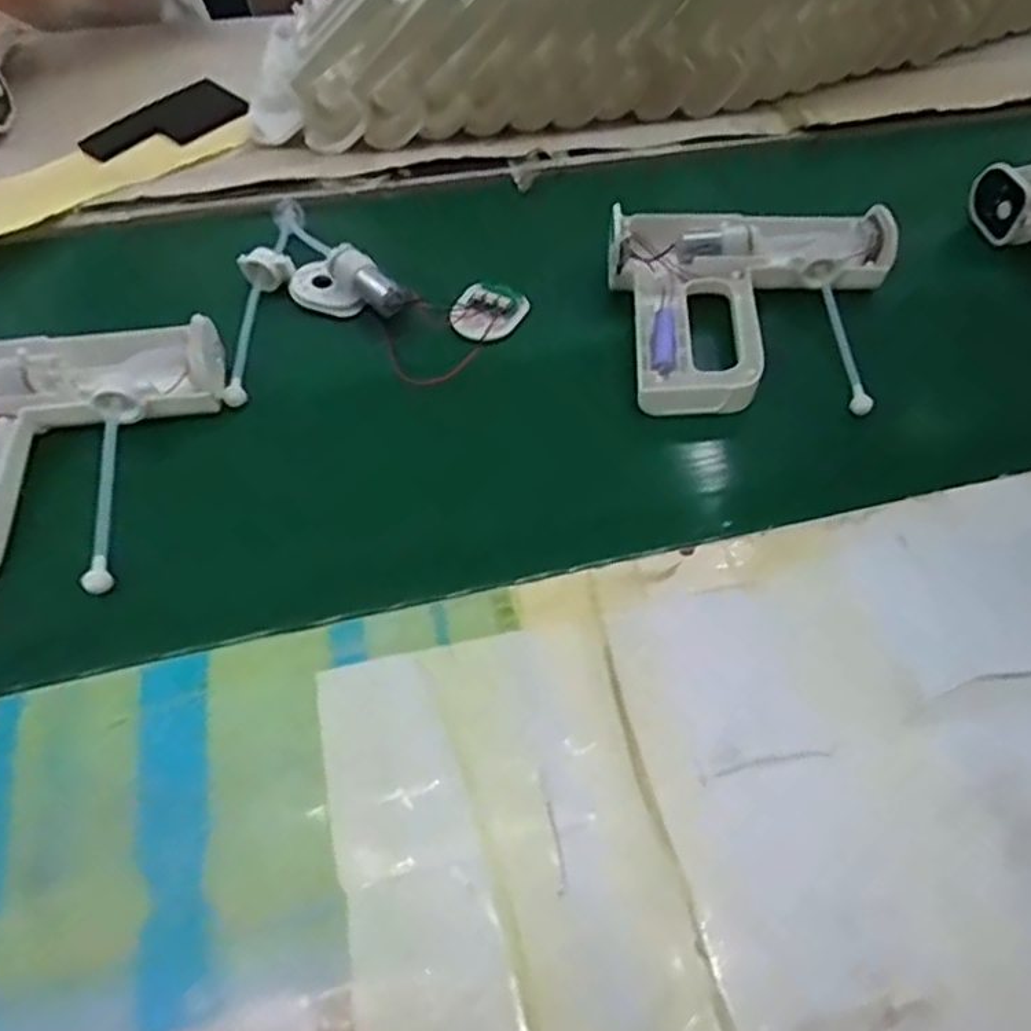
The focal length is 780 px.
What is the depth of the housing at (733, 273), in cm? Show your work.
Edge pixels: (608, 262), (895, 262)
Actual size: about 20.6 cm
Apparent size = 895 - 608 = 287 px
Depth = focal length * actual size / apparent size = 780 * 20.6 / 287 = 56.0 cm
